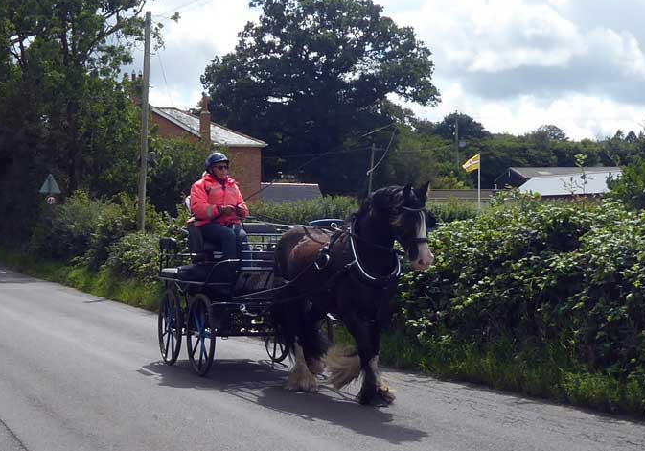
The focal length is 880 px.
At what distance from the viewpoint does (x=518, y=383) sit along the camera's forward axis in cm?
903

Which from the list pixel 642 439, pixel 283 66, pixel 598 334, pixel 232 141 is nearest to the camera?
pixel 642 439

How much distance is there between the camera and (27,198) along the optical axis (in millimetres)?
35794

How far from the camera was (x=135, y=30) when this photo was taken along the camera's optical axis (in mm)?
36423

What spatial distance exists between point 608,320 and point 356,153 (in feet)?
194

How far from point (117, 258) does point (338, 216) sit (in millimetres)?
25275

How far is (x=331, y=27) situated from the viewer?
67098 mm

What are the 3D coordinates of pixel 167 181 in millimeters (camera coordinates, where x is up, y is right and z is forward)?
(1997, -7110, 40337)

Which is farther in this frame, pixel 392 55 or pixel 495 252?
pixel 392 55

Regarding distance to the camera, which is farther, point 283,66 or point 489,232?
point 283,66

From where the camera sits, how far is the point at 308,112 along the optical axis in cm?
6655

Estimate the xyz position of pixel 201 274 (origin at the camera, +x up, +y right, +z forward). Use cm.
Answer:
(-57, -139, 1012)

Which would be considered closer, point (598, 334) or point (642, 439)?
point (642, 439)

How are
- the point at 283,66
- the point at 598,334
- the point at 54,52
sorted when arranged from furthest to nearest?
the point at 283,66
the point at 54,52
the point at 598,334

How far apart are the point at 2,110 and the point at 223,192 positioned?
90.1 feet

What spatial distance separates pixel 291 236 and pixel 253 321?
1116 mm

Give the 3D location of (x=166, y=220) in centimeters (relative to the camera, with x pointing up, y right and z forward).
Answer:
(15, -440, 2483)

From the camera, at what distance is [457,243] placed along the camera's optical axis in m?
10.7

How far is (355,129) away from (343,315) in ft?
193

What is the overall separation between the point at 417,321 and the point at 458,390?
1.60 m

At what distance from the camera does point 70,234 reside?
27640mm

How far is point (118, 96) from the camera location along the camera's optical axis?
35.8 metres

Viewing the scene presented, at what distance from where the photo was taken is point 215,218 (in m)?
10.2
